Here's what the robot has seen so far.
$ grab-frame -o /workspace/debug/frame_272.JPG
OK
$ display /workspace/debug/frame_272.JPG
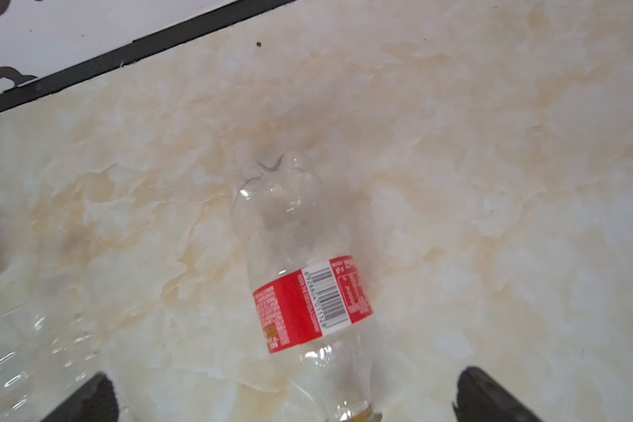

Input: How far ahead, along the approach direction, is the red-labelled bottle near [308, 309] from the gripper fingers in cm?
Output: 7.1
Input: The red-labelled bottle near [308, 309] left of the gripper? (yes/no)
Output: No.
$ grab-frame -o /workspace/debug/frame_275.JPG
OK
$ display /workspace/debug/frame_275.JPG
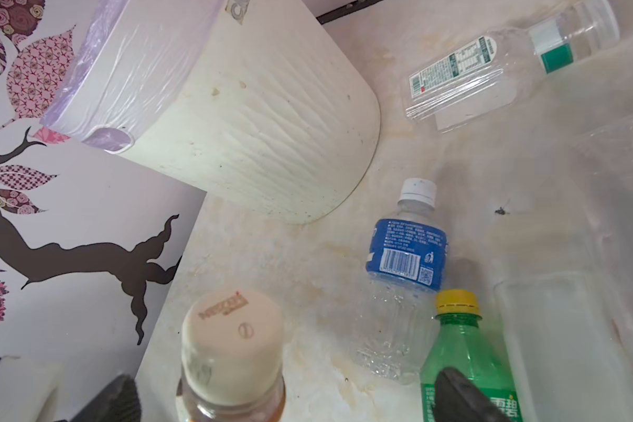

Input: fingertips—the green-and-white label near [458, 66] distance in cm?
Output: 31.7
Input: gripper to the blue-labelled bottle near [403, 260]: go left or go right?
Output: right
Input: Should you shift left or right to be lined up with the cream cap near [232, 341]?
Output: left
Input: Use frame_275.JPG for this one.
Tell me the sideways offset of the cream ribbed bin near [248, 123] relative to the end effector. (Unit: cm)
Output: 3.0 left
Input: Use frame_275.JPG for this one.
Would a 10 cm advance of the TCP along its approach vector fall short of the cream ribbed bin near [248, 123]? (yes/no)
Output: Yes.
